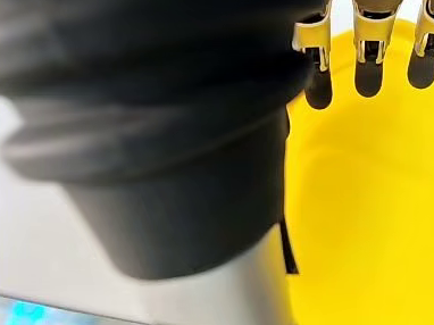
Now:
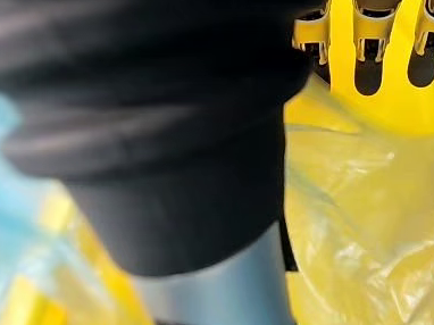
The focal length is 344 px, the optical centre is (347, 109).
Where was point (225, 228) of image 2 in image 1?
on the gripper
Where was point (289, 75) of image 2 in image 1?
on the gripper
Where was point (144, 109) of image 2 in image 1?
on the gripper
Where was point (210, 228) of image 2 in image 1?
on the gripper
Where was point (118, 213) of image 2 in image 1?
on the gripper
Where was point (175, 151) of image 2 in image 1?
on the gripper
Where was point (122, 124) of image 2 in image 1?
on the gripper
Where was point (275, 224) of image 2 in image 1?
on the gripper
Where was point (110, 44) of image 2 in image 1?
on the gripper
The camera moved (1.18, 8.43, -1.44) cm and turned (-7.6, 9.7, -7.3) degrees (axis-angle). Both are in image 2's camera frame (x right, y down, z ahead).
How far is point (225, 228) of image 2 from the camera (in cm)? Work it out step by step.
Same point in image 1: it moves with the camera, so can't triangulate
Estimated depth ~ 6.1 cm
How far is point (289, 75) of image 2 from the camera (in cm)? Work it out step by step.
Same point in image 1: it moves with the camera, so can't triangulate
Estimated depth ~ 6.2 cm
